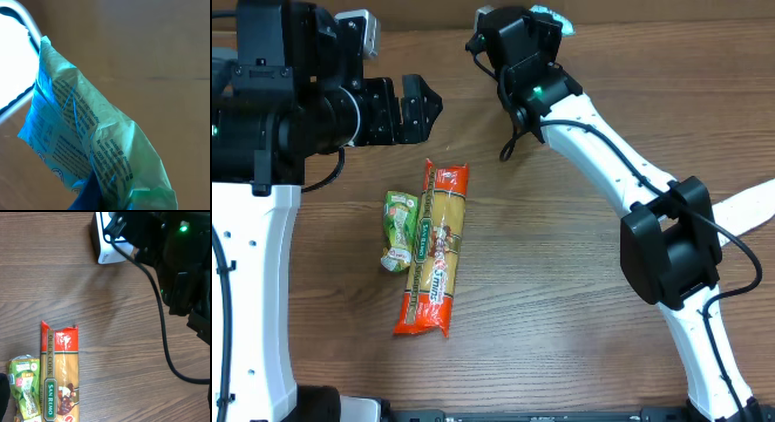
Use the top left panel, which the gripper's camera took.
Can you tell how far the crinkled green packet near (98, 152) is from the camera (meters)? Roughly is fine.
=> ~0.08 m
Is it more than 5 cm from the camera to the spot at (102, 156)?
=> yep
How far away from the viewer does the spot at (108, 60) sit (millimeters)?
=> ~257 mm
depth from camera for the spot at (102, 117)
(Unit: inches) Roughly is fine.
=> ~3 in
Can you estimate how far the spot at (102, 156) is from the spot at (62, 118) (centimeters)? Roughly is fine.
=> ~3 cm
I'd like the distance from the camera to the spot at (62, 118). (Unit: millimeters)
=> ~96 mm
